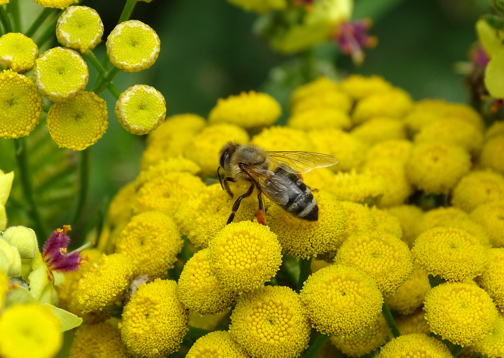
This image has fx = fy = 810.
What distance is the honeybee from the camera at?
approx. 0.106 metres
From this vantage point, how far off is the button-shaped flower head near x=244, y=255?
approx. 0.094 metres
